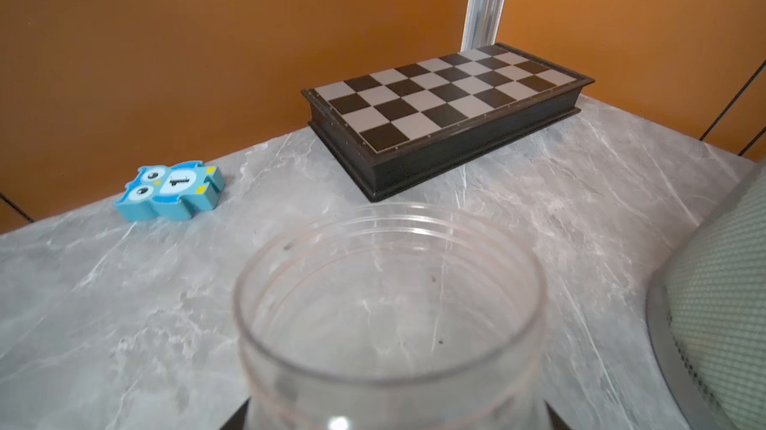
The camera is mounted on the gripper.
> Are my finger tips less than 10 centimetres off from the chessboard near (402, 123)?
no
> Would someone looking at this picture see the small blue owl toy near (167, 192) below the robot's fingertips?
no
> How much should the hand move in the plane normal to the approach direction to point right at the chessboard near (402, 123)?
0.4 centimetres to the right, 4.5 centimetres up
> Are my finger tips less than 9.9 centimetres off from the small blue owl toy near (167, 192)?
no
